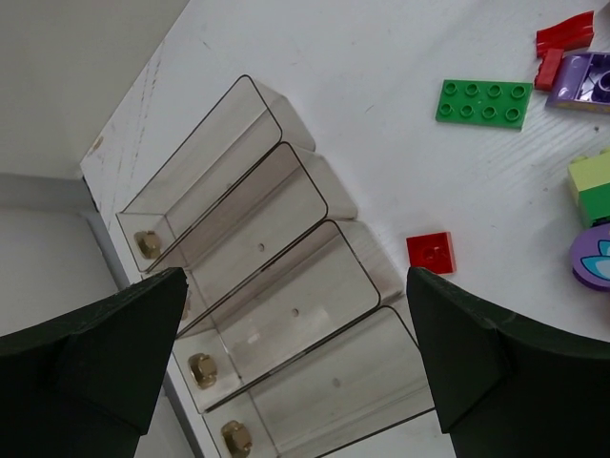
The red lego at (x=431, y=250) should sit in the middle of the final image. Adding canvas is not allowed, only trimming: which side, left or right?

left

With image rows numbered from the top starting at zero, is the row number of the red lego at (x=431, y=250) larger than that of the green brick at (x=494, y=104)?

yes

